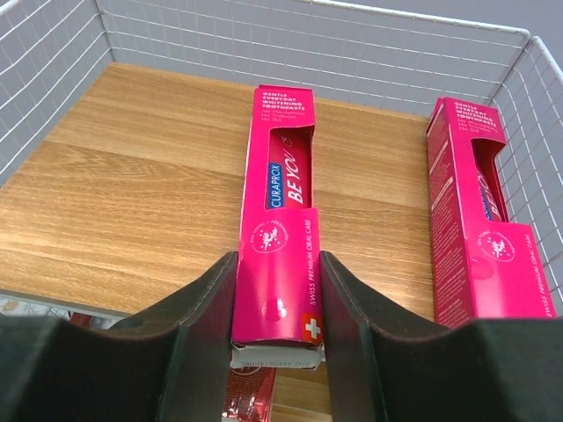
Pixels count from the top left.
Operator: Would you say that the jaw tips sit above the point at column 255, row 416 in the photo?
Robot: yes
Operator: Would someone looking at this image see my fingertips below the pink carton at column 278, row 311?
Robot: no
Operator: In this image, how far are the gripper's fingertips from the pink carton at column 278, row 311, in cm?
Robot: 3.5 cm
